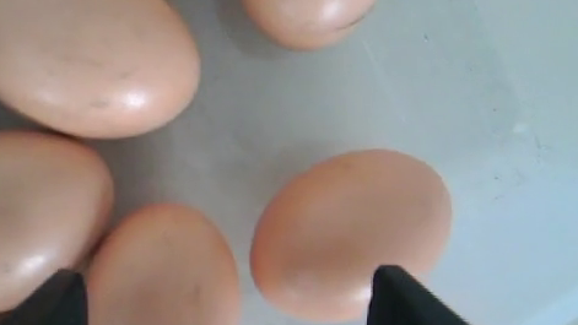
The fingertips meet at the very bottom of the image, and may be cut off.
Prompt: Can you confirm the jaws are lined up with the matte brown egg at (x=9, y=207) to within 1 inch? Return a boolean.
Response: false

